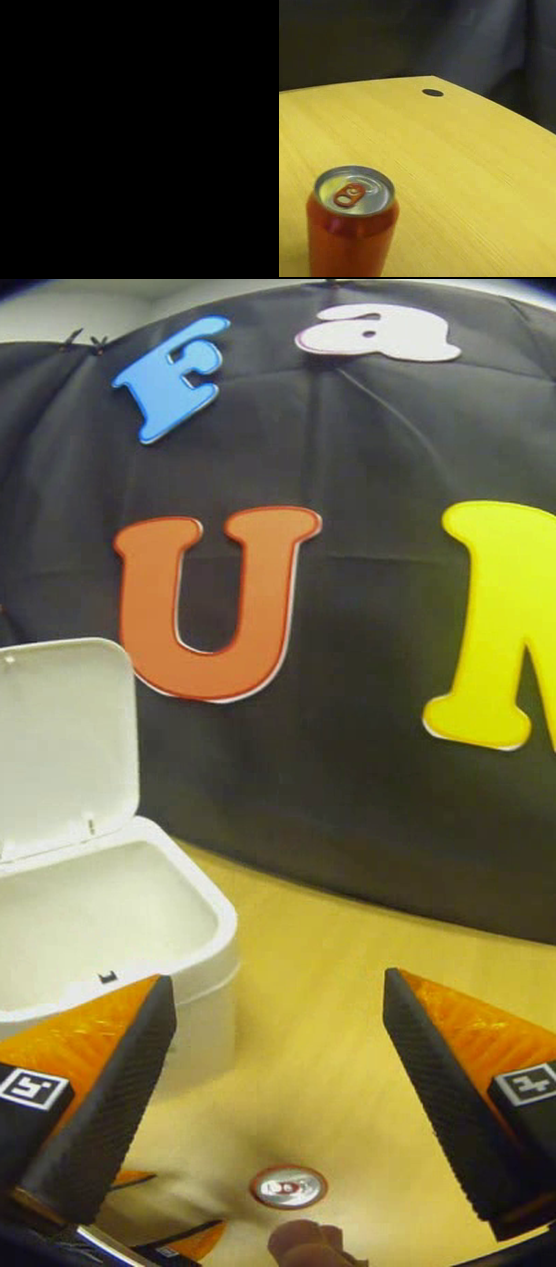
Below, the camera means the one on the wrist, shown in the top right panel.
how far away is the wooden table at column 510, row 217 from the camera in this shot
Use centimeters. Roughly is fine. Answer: Estimated at 34 centimeters.
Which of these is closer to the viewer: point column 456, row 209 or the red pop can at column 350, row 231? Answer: Closer: the red pop can at column 350, row 231
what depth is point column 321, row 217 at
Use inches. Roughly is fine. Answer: Depth: 6 inches.
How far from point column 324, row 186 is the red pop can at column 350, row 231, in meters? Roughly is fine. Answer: It's about 0.04 meters.
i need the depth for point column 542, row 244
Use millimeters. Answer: About 306 millimeters from the camera.
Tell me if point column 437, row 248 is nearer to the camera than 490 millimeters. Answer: yes
